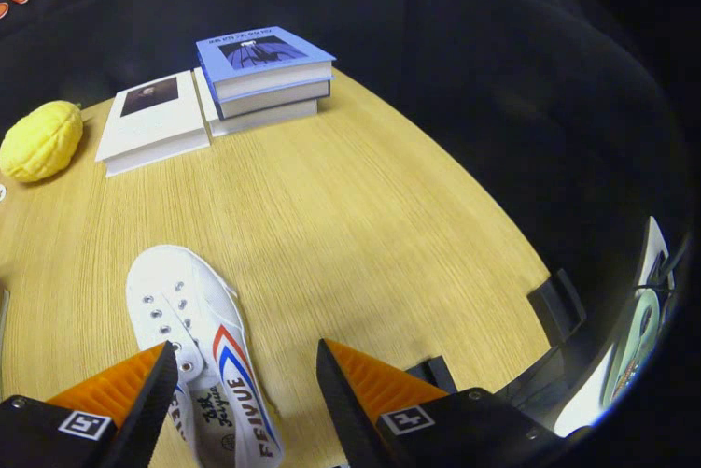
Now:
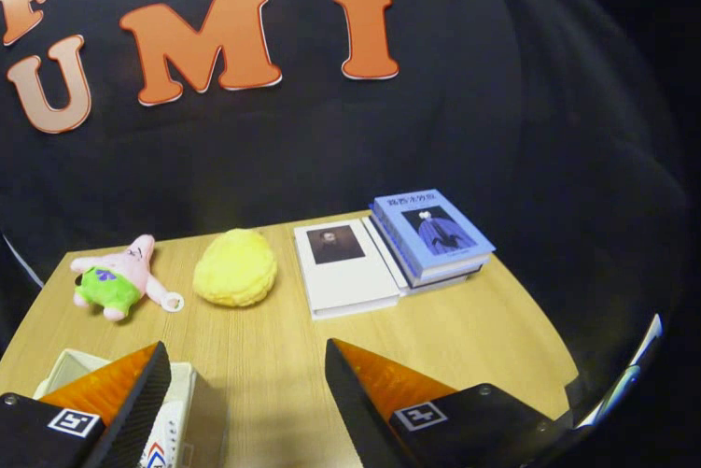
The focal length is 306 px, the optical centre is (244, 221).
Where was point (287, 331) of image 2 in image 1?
[78, 195]
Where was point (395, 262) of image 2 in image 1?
[208, 101]
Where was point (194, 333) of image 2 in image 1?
[5, 219]
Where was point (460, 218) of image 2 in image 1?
[297, 40]
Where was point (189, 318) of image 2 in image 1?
[7, 205]
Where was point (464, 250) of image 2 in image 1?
[284, 62]
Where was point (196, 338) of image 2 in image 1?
[4, 224]
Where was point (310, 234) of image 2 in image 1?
[130, 93]
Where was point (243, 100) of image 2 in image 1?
out of view
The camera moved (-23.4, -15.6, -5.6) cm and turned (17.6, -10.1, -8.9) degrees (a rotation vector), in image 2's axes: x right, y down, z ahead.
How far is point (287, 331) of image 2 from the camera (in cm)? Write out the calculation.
Match in image 1: (78, 195)
Lens distortion: too large to triangulate
Estimated depth ≈ 47.8 cm
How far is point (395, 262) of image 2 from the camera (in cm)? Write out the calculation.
Match in image 1: (208, 101)
Lens distortion: too large to triangulate
Estimated depth ≈ 52.0 cm
